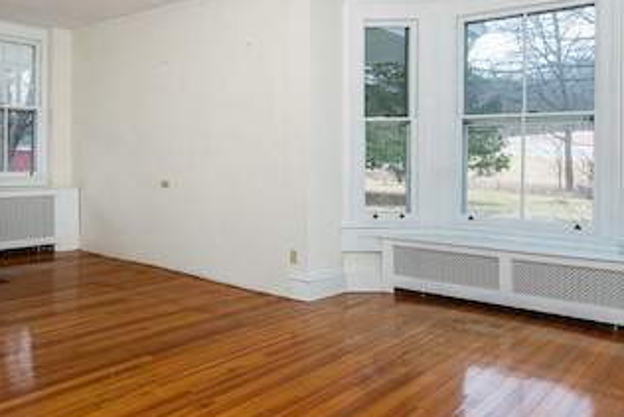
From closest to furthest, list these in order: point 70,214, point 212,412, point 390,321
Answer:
point 212,412 < point 390,321 < point 70,214

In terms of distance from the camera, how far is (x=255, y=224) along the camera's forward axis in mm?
5288

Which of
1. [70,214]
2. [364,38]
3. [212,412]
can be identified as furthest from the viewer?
[70,214]

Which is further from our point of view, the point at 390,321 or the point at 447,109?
the point at 447,109

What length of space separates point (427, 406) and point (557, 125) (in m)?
2.85

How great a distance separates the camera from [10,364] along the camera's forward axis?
3.21 m

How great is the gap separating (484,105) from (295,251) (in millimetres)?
1986

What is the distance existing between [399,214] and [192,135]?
1.99 metres

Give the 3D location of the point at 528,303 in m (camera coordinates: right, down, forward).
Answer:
(1.49, 0.65, 4.93)

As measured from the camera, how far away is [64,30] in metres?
6.55

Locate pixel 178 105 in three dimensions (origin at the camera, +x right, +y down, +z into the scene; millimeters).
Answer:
(-1297, -998, 5751)

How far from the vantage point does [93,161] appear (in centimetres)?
659

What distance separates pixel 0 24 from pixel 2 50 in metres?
0.29

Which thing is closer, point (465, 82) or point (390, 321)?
point (390, 321)

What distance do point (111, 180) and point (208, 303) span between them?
2.35m

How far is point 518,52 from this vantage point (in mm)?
5226

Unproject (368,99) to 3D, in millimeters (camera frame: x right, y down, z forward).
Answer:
(465, -972, 5524)

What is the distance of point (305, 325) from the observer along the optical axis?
171 inches

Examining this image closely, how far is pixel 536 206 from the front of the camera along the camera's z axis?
17.3 feet

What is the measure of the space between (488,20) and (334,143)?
5.28 ft

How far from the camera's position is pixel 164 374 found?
3273 mm

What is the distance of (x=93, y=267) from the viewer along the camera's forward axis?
5.91 m

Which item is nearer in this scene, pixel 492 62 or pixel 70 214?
pixel 492 62
